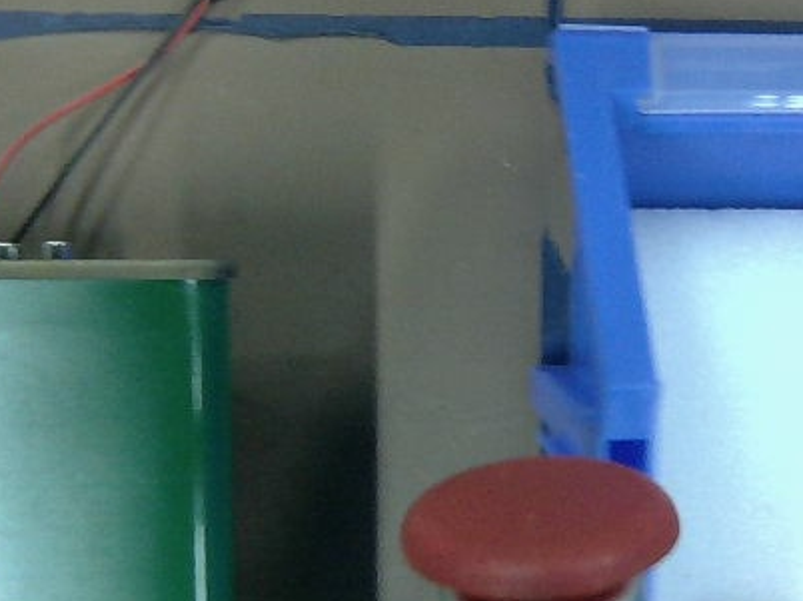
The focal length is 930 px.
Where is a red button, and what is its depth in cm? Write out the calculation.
Pixel: (530, 536)
Edges: (402, 538), (676, 538)
Size in pixels = 676 - 402 = 274 px
True size ~ 4.0 cm
Distance = focal length * true size / size in pixels = 930 * 4.0 / 274 = 13.6 cm
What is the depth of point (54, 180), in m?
0.310
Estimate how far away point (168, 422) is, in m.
0.250
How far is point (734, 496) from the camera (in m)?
0.302
